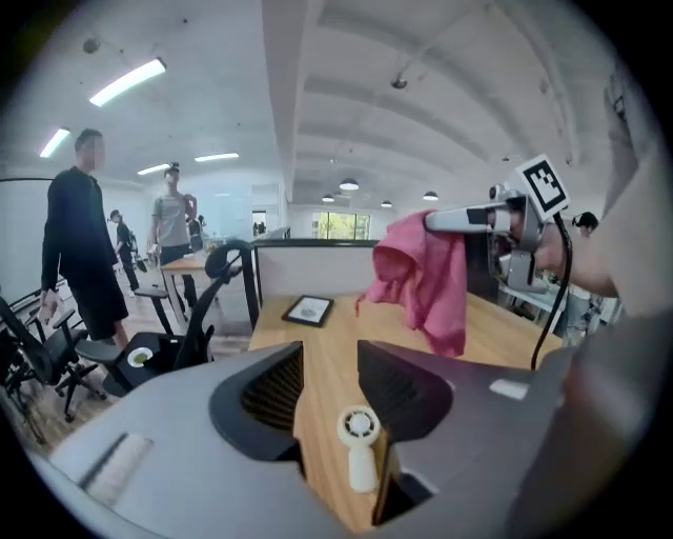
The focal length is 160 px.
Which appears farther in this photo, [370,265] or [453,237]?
[370,265]

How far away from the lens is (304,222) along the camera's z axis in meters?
6.694

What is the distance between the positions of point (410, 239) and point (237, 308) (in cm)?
255.1

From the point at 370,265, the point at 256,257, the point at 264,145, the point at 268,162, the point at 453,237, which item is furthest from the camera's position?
the point at 268,162

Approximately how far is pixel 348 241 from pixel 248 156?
5.604 metres

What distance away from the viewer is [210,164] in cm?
374.3

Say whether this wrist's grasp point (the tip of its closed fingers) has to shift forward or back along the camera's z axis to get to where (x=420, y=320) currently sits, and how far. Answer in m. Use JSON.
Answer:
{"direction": "forward", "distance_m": 0.072}

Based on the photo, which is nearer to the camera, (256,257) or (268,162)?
(256,257)

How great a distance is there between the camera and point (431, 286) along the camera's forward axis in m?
0.176

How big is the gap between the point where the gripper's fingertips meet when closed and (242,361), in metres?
0.070

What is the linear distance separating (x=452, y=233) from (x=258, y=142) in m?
5.655

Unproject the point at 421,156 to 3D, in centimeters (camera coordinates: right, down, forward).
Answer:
(301.0, -378.0, 436.6)

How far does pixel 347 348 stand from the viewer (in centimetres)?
43.4

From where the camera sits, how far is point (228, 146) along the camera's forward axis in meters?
3.581

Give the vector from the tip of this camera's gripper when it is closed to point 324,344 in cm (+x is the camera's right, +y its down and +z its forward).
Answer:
(-3.5, 18.3, 33.9)

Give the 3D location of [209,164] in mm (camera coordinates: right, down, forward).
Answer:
(-3895, -3221, 3725)

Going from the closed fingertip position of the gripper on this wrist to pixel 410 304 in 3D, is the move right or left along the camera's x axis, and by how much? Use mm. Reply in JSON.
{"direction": "right", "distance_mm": 90}

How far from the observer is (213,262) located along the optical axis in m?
0.485

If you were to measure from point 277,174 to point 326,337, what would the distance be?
5.791m

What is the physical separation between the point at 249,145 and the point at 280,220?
2.644 meters

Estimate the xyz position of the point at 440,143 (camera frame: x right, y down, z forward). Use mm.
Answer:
(3200, -3685, 3490)

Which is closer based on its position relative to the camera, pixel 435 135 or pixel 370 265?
pixel 370 265

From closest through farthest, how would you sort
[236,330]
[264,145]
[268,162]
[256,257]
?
[256,257]
[236,330]
[264,145]
[268,162]

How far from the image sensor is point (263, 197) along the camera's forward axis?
4.933 m

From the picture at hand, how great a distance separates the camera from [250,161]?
14.054 feet

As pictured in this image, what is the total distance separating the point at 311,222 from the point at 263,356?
700.3 centimetres

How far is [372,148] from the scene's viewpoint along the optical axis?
442.5 cm
